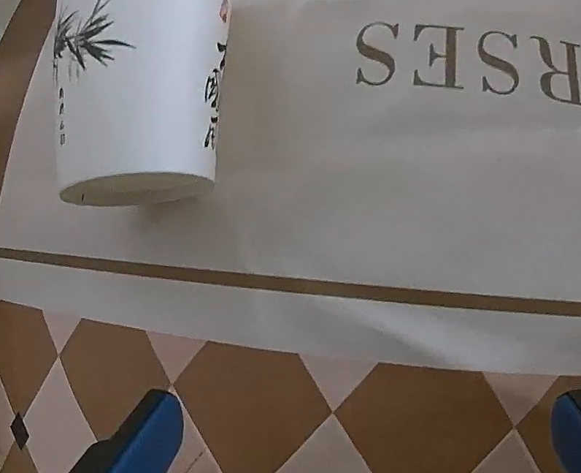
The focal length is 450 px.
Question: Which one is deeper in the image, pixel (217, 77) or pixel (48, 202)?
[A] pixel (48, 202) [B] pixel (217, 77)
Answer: A

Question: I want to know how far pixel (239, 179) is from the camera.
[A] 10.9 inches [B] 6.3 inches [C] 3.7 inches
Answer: B

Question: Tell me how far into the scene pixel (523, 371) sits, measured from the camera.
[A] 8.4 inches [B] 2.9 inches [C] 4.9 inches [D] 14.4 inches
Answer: C

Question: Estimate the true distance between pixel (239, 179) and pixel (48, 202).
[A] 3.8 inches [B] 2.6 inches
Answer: A

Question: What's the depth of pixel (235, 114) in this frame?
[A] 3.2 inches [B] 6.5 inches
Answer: B

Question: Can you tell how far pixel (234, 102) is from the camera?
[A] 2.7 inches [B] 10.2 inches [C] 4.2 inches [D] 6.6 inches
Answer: D

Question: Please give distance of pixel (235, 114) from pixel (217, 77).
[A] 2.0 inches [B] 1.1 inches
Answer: B

